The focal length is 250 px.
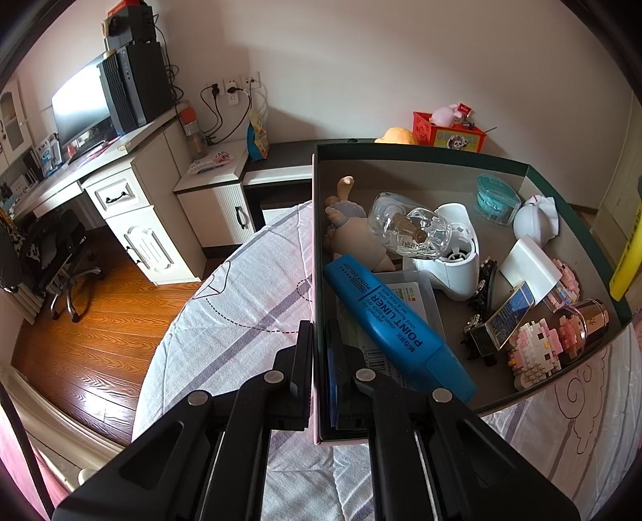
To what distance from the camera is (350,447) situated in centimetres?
10.7

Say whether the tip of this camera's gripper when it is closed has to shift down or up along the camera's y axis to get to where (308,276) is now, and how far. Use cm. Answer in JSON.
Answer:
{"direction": "up", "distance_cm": 2.6}

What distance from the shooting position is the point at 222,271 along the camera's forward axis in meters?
0.193

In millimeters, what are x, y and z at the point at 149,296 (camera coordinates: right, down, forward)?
(-838, 162, 1030)

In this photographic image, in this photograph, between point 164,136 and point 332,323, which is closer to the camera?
point 332,323

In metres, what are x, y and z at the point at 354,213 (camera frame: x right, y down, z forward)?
(0.028, -0.036, 0.173)

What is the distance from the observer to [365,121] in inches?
40.37

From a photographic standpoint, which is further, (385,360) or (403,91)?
(403,91)

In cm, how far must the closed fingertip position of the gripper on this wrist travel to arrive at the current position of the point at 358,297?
3.1

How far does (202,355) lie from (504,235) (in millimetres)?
286

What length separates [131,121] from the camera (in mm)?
617

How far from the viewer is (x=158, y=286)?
106.4cm

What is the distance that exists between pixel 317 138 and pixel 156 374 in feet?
3.876

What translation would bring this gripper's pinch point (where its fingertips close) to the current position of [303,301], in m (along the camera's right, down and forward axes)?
(-0.008, -0.009, 0.039)

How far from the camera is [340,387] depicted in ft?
0.239

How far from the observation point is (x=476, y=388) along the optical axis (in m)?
0.079

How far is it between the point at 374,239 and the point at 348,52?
109.2 cm

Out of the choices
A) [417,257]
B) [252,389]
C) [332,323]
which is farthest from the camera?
[417,257]

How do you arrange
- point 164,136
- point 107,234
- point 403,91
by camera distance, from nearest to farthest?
point 164,136
point 403,91
point 107,234

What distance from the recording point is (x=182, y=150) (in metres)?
0.878

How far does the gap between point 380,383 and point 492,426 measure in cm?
11.2

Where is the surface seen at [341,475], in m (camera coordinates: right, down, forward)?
(0.014, 0.113, 0.096)

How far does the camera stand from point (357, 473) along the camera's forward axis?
95 millimetres

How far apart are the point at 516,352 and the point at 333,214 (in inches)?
6.06

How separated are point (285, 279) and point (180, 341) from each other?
91 mm

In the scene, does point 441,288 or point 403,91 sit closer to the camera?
point 441,288

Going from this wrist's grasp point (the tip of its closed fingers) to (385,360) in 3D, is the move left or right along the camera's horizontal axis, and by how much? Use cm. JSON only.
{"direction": "right", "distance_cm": 3.3}
